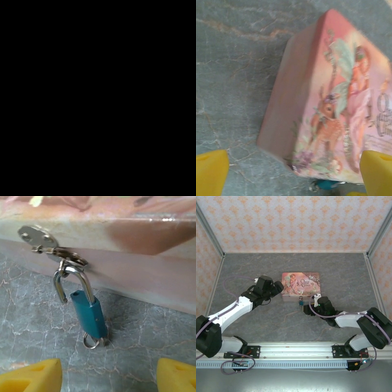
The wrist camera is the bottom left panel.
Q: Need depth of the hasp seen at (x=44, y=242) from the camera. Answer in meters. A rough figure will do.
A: approximately 0.08 meters
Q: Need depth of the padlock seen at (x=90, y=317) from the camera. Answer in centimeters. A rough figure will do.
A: approximately 11 centimeters
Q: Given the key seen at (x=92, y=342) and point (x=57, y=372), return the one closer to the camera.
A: point (x=57, y=372)
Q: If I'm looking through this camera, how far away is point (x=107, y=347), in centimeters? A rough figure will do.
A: approximately 13 centimeters
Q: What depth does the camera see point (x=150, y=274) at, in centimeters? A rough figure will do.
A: approximately 8 centimeters
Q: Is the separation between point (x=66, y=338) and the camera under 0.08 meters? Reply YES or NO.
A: NO
